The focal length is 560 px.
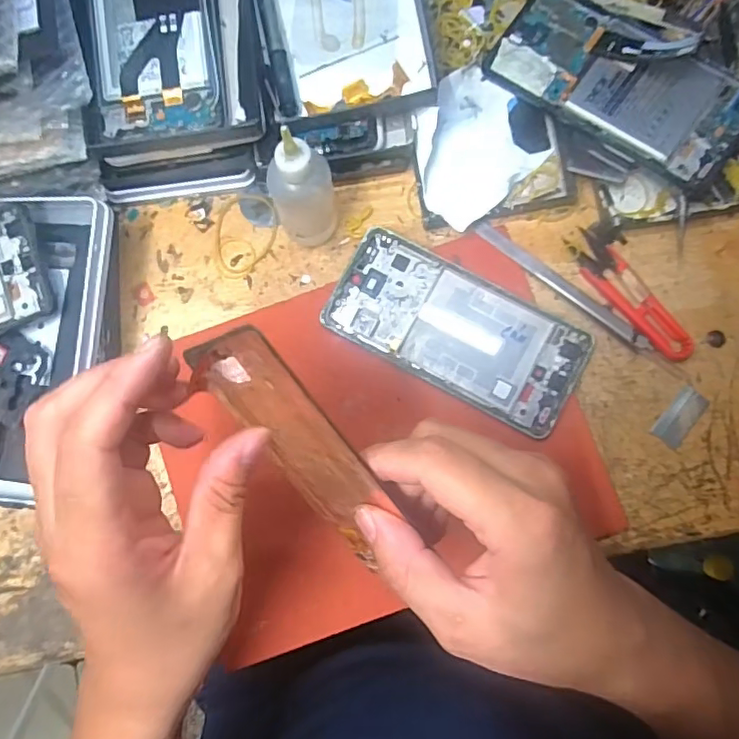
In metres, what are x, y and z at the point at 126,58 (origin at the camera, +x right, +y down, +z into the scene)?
(-0.136, -0.174, 0.318)

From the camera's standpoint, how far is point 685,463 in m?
0.340

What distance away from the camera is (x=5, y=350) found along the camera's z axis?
13.20 inches

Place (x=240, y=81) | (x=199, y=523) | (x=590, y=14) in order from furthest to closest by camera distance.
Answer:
(x=590, y=14) > (x=240, y=81) > (x=199, y=523)

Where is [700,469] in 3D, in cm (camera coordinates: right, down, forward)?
(20.1, 6.1, 33.9)

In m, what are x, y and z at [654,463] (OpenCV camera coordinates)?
(0.174, 0.058, 0.341)

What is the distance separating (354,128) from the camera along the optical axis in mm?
341

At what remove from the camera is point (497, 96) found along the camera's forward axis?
0.362 metres

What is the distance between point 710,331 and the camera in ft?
1.154

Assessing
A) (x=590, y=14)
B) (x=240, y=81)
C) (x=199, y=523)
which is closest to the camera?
(x=199, y=523)

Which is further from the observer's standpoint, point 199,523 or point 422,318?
point 422,318

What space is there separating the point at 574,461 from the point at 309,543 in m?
0.167

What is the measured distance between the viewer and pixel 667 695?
0.758ft

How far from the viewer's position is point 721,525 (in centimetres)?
33.4

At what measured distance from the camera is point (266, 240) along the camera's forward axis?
14.80 inches

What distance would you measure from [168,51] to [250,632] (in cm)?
33.8

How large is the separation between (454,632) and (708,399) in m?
0.233

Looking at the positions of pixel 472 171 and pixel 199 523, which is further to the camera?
pixel 472 171

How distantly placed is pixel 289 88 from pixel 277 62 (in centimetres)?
1.7

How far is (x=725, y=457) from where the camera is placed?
0.339 meters

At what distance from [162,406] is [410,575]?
0.125 meters

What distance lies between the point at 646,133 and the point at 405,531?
0.278 m

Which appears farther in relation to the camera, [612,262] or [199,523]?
[612,262]
